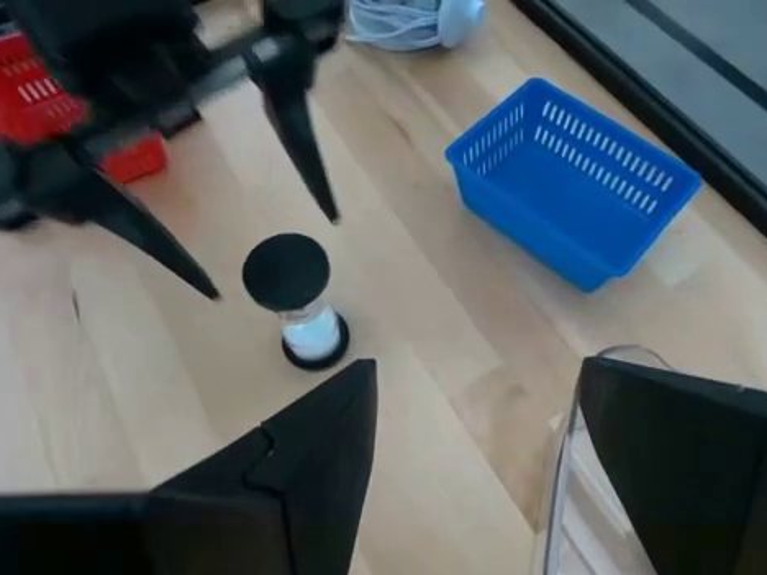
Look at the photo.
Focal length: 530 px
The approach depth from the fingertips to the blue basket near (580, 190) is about 14 in.
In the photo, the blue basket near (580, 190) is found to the right of the gripper.
